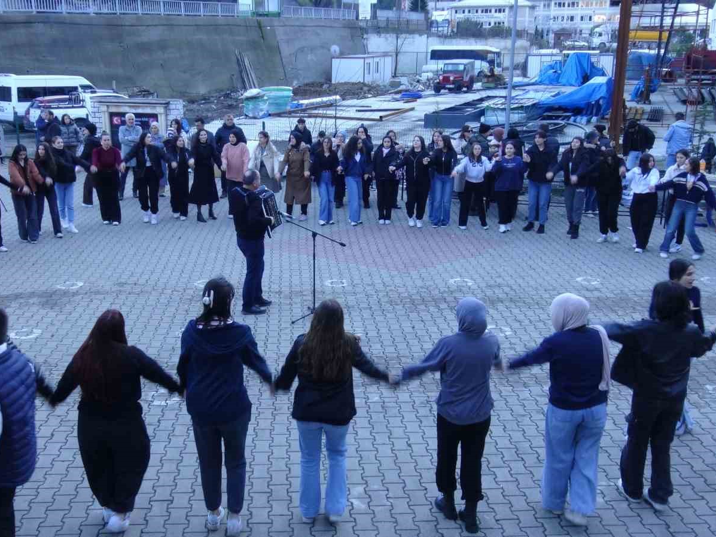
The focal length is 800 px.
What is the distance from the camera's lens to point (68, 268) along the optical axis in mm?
11129

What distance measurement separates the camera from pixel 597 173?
12.6 meters

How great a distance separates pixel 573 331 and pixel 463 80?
140 ft

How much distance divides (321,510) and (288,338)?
3.50 m

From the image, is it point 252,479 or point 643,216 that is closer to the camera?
point 252,479

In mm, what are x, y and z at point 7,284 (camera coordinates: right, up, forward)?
(-4646, -210, 10347)

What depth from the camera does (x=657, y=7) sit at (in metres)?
76.4

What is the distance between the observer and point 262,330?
8783 millimetres

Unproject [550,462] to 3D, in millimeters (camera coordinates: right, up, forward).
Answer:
(1194, -1206, 5037)

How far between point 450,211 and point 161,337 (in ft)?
23.5

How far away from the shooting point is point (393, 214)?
1500cm

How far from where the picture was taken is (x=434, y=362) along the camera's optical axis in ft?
15.9

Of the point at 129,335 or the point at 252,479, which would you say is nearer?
the point at 252,479

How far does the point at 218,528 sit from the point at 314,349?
4.46 feet

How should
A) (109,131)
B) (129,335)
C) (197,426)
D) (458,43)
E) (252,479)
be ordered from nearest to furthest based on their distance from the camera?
(197,426)
(252,479)
(129,335)
(109,131)
(458,43)

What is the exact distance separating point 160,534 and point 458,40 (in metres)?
66.8

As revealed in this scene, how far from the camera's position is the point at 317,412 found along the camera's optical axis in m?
4.66

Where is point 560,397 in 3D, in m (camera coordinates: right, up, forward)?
(1.20, -0.77, 4.83)

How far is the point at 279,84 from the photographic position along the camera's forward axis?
4890cm

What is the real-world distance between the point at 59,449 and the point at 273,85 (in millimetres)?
44052

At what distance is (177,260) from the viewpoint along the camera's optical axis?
38.3 feet

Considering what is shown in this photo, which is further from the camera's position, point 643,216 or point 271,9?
point 271,9

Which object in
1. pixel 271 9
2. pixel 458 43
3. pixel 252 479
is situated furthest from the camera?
pixel 458 43
